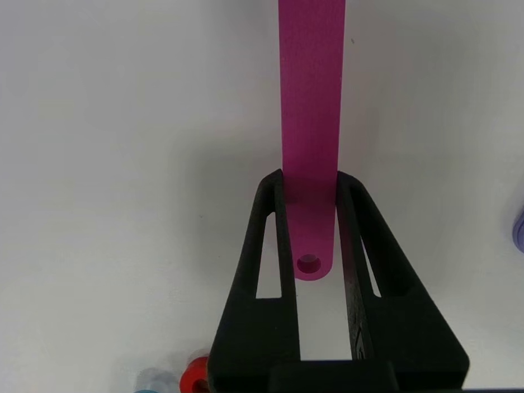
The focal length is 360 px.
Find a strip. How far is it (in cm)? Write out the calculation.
Pixel: (310, 84)
Endpoints: (282, 140), (339, 140)
Size in pixels = 339 − 282 = 57 px
Real size ≈ 1.7 cm
Distance from the camera = focal length × real size / size in pixels = 360 × 1.7 / 57 = 10.7 cm
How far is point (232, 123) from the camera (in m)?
0.144
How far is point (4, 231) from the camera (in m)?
0.155
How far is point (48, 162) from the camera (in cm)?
15.1
